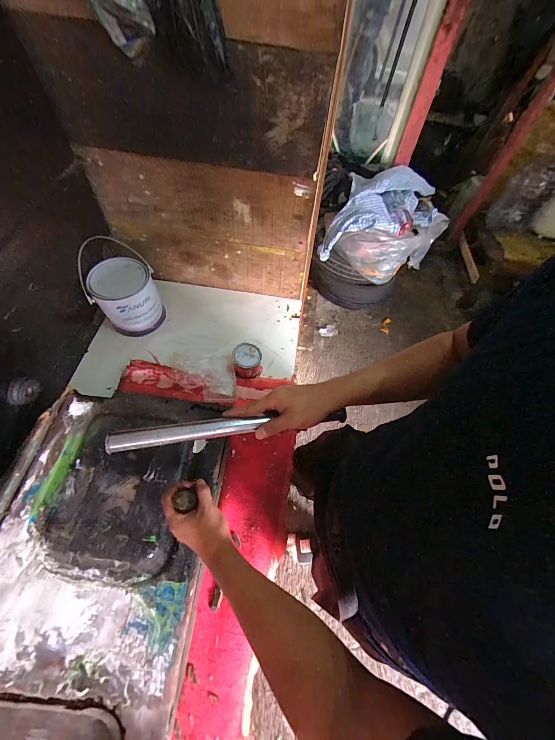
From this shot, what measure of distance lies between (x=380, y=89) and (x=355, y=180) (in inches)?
46.77

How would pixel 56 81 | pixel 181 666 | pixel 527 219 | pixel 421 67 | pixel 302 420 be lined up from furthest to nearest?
pixel 527 219 > pixel 421 67 > pixel 56 81 > pixel 181 666 > pixel 302 420

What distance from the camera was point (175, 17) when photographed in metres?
0.404

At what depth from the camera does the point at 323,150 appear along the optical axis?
587mm

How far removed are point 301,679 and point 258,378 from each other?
1.824ft

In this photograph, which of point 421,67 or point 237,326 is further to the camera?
point 421,67

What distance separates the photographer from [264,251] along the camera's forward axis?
2.556ft

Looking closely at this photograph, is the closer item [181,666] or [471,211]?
[181,666]

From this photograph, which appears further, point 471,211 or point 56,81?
point 471,211

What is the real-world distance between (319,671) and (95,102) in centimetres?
94.5

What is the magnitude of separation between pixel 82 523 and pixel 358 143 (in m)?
2.106

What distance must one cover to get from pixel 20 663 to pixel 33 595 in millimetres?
80

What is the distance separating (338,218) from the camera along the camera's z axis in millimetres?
1392

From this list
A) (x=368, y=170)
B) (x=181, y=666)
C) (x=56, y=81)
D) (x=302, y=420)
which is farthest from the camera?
(x=368, y=170)

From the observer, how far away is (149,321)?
2.543 ft

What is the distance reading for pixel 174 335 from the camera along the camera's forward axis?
2.766 feet

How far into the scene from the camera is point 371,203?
4.396 feet

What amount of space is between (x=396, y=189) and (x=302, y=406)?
1.418m

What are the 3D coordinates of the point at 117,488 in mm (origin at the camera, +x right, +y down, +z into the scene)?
(-306, 227, 552)

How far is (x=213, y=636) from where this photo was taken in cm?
50.2

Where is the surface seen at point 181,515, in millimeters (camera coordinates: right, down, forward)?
(-138, 209, 416)

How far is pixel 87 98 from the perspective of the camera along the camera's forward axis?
55.2 cm

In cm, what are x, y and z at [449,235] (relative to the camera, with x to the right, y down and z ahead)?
(101.3, -79.2, 170.8)
